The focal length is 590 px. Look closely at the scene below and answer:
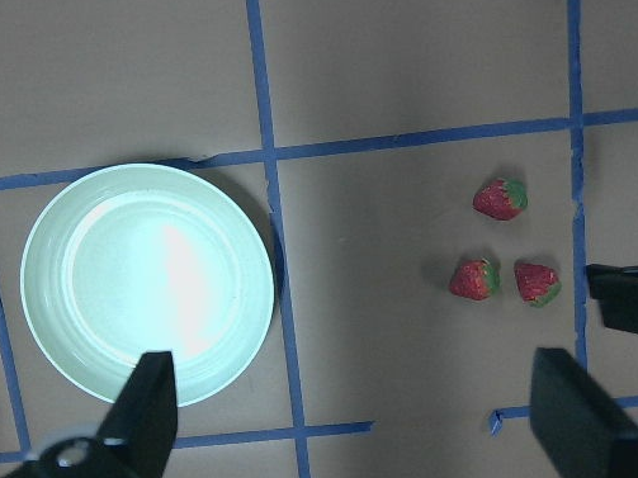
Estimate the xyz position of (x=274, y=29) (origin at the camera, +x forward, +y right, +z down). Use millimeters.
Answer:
(441, -33, -157)

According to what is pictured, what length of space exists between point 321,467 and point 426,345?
0.141m

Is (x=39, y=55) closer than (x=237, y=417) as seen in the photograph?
Yes

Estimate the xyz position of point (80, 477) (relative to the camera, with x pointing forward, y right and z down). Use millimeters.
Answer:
(93, -37, 37)

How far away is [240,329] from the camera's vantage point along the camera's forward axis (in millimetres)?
476

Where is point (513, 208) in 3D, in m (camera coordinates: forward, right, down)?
(0.438, 0.143, -0.022)

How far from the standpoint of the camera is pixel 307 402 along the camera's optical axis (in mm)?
505

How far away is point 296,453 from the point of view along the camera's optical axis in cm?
51.5

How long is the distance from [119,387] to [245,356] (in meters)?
0.108

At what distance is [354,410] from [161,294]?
18.8 cm

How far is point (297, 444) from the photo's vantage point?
0.514m

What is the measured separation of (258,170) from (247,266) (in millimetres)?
76

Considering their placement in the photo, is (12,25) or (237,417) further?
(237,417)

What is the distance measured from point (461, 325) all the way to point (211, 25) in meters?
0.308

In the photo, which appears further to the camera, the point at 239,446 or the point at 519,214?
the point at 239,446

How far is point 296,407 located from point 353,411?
0.048 m

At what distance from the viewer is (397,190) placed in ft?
1.533

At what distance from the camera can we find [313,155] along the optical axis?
461 millimetres

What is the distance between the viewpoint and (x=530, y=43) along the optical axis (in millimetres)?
443

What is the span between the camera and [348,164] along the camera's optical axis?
0.463 metres

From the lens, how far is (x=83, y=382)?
1.567ft
